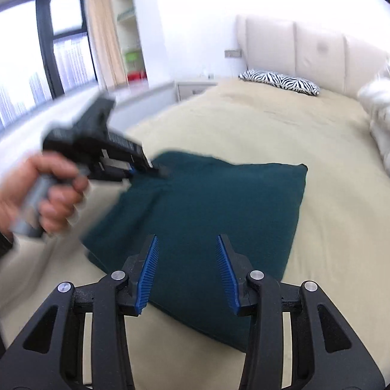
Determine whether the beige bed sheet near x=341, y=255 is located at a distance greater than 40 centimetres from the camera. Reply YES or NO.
NO

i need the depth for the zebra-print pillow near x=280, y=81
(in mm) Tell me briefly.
Along the camera's viewing axis, the zebra-print pillow near x=280, y=81 is 977 millimetres out.

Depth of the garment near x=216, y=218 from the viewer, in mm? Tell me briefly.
The garment near x=216, y=218 is at a depth of 234 millimetres.

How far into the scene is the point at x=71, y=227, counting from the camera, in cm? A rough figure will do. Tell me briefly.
The camera is separated from the point at x=71, y=227 by 26 centimetres.

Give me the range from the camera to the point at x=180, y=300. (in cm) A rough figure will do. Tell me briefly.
From the lens, the point at x=180, y=300 is about 17 centimetres away.

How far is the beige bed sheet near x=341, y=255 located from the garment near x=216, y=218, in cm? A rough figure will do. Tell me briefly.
Straight-line distance, the beige bed sheet near x=341, y=255 to the garment near x=216, y=218: 19 centimetres.

